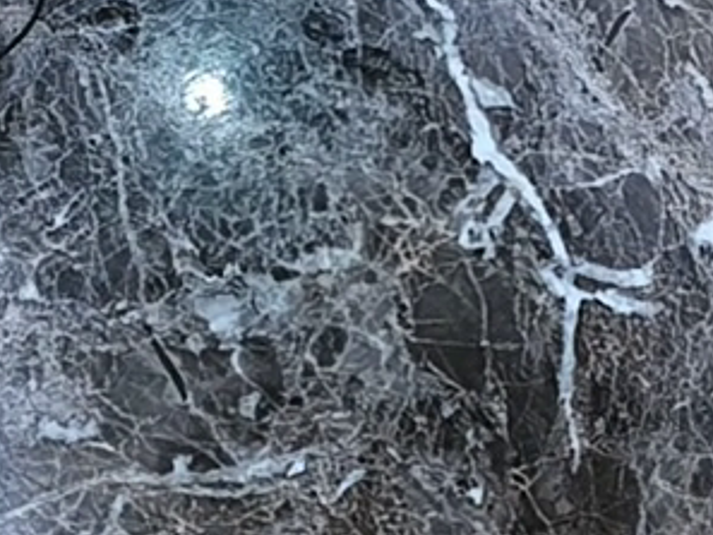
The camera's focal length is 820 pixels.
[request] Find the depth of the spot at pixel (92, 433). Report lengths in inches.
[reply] 7.7 inches
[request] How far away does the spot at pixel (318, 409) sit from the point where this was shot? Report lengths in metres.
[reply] 0.201 metres
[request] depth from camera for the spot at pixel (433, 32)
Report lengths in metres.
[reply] 0.232 metres
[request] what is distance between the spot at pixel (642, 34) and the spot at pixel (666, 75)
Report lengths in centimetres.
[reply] 1.5 centimetres
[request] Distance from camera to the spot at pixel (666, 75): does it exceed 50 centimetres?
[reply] No
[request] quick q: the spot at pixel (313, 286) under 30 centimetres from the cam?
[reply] Yes
